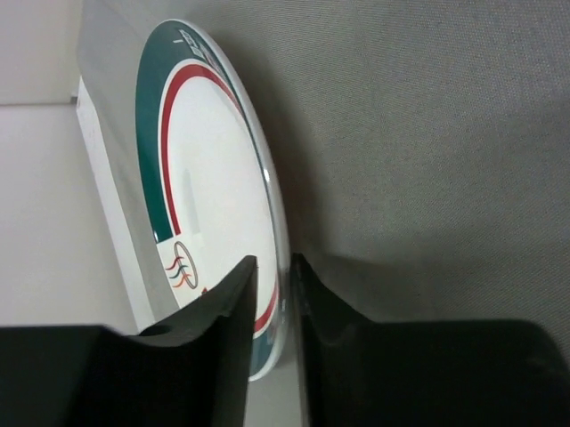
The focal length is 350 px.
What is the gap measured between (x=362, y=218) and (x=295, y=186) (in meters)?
0.04

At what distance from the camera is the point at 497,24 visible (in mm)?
77

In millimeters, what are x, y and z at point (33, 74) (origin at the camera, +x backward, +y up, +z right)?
(-561, 229, -408)

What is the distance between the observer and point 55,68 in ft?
1.84

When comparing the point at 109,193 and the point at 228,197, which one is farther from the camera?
the point at 109,193

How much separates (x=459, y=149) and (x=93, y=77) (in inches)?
14.65

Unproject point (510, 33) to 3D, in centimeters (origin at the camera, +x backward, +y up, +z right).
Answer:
(-7.5, 3.9, 4.8)

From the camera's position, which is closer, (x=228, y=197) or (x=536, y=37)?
(x=536, y=37)

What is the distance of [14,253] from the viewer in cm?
61.7

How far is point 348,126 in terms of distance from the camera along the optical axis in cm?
11.8

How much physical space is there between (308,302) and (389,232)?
0.04m

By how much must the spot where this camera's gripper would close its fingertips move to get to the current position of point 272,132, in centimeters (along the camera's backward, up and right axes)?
(-0.2, 5.5, -0.1)

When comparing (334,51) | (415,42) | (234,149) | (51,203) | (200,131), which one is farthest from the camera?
(51,203)

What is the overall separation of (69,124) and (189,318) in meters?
0.77

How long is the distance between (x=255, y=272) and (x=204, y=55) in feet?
0.34

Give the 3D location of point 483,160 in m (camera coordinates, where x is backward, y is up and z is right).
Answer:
(-0.085, 0.014, 0.048)

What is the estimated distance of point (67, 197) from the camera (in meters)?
0.67

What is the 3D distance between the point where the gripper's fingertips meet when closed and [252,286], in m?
0.03

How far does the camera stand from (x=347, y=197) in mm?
125

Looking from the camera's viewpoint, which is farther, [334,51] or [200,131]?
[200,131]

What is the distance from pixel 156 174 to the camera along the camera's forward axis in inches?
10.54

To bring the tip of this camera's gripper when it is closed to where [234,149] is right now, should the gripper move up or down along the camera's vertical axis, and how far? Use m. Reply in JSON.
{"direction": "up", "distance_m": 0.053}

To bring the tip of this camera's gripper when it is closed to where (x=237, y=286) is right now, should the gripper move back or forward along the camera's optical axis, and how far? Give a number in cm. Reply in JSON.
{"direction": "back", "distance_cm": 4.5}

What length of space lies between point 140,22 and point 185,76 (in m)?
0.08

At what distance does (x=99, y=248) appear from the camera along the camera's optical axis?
0.69m

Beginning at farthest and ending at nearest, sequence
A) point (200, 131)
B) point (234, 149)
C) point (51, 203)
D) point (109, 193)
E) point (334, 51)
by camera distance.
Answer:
point (51, 203)
point (109, 193)
point (200, 131)
point (234, 149)
point (334, 51)

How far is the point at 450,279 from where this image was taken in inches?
3.91
